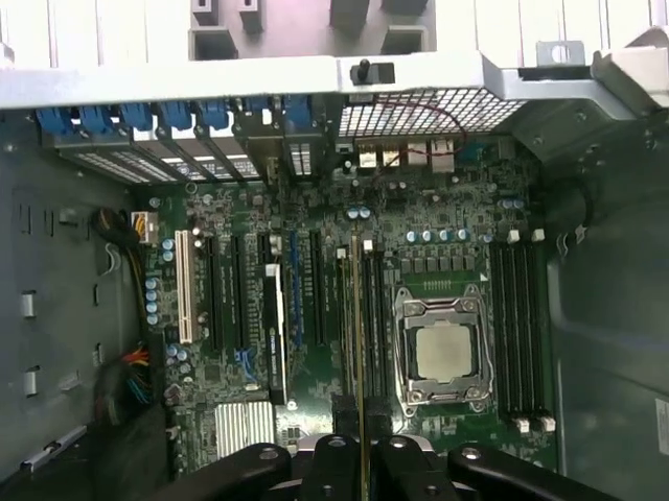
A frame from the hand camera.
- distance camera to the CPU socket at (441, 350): 13 inches
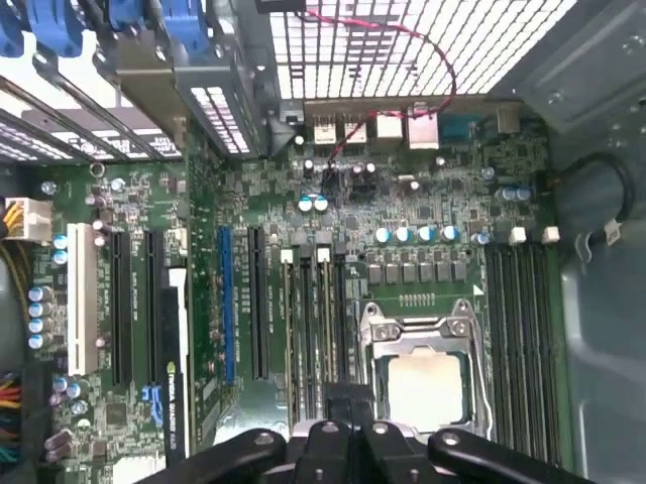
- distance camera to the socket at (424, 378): 9 inches
